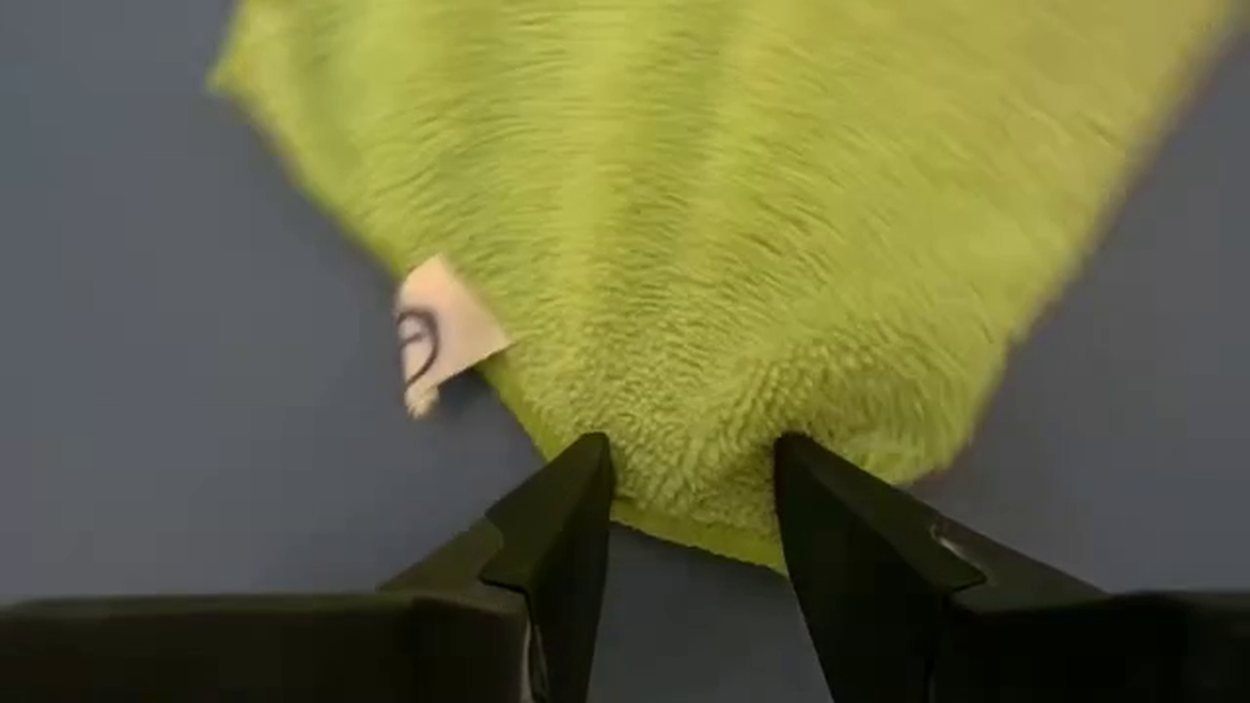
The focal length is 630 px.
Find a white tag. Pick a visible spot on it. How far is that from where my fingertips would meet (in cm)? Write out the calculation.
Where the fingertips would meet: at (689, 469), depth: about 11.0 cm
White tag: at (454, 334), depth: about 11.2 cm
Forward = object depth - fingertip depth = 11.2 - 11.0 = 0.2 cm
Right of the fingertips: about -4.1 cm
Down from the fingertips: about -2.3 cm
Straight-line distance = sqrt(forward^2 + right^2 + down^2) = sqrt(0.2^2 + (-4.1)^2 + (-2.3)^2) = 4.7 cm
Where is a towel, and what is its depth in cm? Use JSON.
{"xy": [762, 198], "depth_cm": 11.0}
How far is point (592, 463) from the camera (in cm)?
9.3
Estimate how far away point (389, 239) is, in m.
0.114
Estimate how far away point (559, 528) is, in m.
0.072
